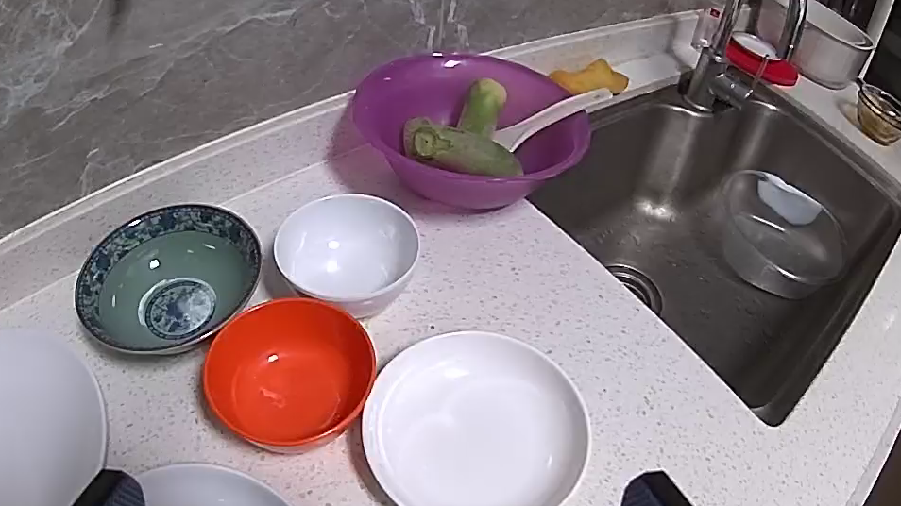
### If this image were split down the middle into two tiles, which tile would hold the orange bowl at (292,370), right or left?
Left

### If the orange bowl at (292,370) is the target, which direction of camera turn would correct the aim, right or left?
Left

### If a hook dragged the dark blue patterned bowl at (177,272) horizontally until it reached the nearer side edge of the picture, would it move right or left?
Left

